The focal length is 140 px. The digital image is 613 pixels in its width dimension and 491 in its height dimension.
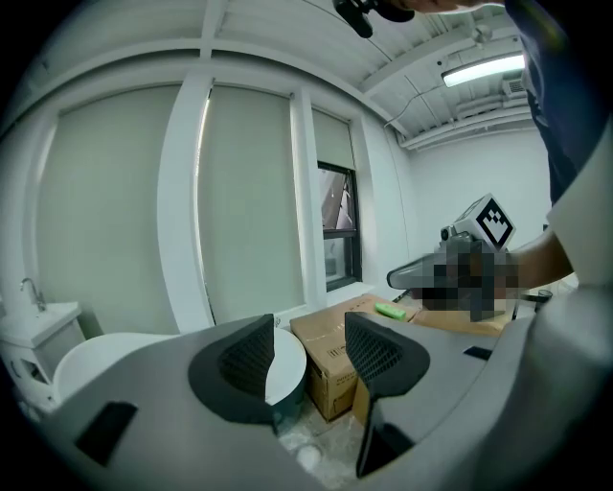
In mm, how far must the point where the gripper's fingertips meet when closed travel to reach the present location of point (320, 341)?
698

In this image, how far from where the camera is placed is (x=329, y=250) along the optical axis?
1.716 meters

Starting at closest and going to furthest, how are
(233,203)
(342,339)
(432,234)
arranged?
1. (342,339)
2. (233,203)
3. (432,234)

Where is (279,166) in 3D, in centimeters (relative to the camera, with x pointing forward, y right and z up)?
(108.6, -23.5, 64.6)

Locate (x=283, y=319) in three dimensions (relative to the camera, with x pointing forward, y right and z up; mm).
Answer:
(1066, -190, -594)

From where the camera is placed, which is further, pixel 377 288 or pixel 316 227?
pixel 377 288

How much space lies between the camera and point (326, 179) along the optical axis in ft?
5.029

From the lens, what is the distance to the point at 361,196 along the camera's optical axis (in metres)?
1.568

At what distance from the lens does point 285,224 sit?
45.20 inches

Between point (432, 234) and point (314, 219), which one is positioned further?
point (432, 234)

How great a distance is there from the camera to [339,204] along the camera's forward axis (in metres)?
1.698

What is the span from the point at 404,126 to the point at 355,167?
1407 mm

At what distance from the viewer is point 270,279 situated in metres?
1.108

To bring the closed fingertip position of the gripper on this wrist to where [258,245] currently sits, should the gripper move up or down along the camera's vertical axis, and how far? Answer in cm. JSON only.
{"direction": "up", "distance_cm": 5.5}

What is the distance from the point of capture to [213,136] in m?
0.798

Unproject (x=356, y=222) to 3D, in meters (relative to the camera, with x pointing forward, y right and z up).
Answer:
(1.658, 0.581, 0.265)

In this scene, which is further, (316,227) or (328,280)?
(328,280)

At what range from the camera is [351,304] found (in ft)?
3.268

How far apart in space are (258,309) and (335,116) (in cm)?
215.4

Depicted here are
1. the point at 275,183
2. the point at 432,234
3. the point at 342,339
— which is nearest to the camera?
the point at 342,339

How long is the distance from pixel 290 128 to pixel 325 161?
1.482 ft

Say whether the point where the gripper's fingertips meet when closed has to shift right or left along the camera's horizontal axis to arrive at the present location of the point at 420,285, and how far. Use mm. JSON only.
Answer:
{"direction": "right", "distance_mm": 132}

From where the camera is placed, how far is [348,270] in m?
1.841

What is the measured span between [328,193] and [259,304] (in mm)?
1331

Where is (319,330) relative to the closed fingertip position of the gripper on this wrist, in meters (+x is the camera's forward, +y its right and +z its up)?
(0.633, 0.056, -0.426)

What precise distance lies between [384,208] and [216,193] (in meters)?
1.671

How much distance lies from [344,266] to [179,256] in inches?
66.90
